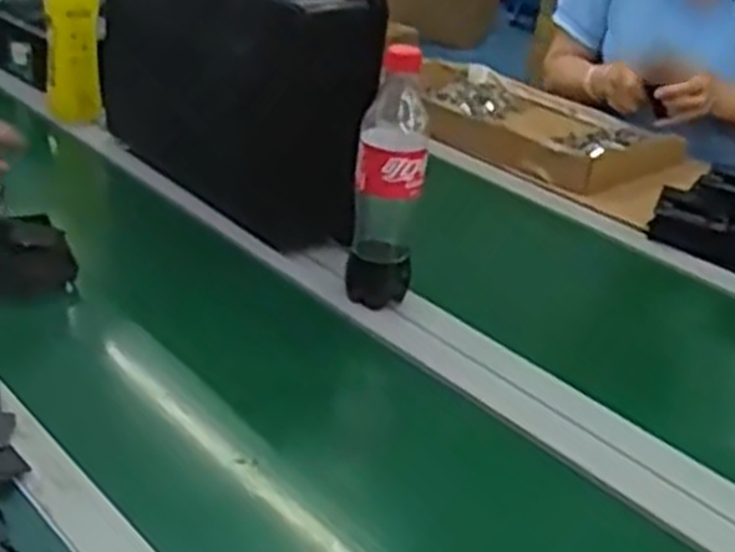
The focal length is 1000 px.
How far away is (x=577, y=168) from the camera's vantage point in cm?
127.1

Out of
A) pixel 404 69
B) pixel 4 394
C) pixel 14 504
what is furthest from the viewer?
pixel 404 69

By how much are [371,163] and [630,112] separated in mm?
689

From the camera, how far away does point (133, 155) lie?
1264 millimetres

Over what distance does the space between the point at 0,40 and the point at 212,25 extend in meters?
0.533

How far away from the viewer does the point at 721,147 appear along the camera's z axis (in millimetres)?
1574

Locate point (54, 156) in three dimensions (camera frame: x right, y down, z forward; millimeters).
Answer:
(-411, -157, 1313)

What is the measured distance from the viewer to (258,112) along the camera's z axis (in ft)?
3.471

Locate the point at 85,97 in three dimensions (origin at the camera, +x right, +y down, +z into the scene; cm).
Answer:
(-37.9, -23.9, 134.2)

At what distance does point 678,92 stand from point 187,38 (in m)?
0.713

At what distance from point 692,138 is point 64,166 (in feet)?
3.062

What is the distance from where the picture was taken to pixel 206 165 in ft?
3.825

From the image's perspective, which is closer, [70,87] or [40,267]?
[40,267]

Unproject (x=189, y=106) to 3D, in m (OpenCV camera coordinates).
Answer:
(-0.202, -0.193, 1.140)

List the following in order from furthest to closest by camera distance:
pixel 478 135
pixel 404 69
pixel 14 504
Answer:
pixel 478 135
pixel 404 69
pixel 14 504

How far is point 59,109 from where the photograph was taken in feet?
4.386

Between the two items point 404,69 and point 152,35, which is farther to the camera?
point 152,35

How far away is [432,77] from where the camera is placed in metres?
1.570

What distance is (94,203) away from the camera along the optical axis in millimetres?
1290

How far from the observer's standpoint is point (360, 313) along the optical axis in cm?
93.6

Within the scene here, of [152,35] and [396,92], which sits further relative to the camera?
[152,35]

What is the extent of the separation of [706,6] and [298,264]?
2.879 ft

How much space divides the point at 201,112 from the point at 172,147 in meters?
0.086
